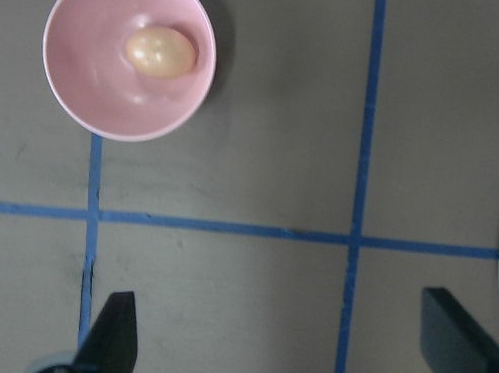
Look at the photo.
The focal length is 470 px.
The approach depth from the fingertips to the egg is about 9.0 inches.
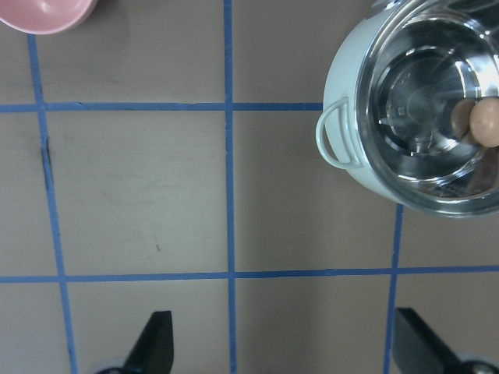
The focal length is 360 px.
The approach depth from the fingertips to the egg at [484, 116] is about 11.0 inches.
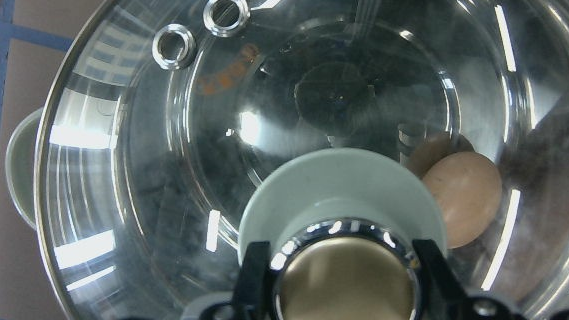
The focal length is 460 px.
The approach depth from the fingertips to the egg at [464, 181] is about 3.7 inches.
